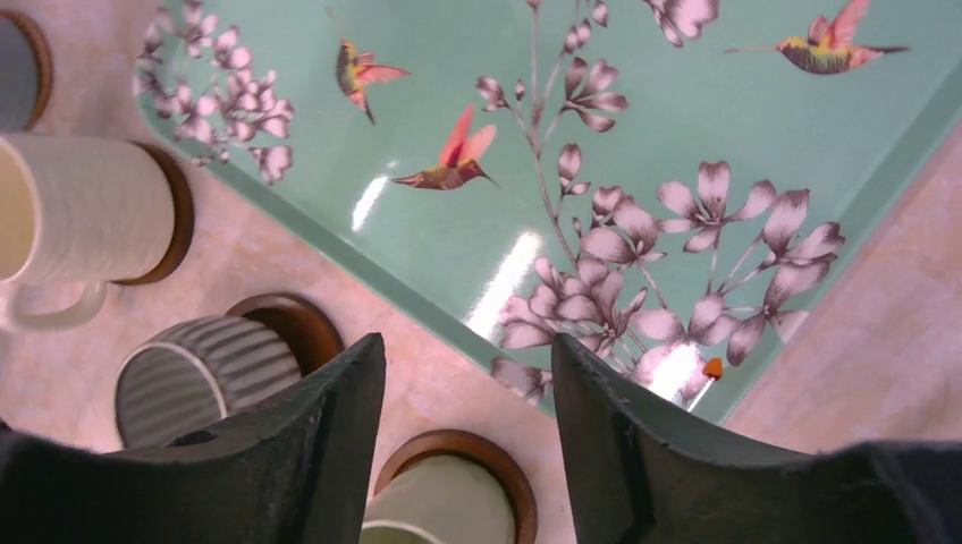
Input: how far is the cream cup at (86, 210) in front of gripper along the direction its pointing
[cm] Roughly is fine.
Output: Around 14cm.
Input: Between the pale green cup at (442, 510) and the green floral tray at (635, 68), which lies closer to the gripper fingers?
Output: The pale green cup.
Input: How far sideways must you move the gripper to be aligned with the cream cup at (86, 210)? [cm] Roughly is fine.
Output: Left: 23cm.
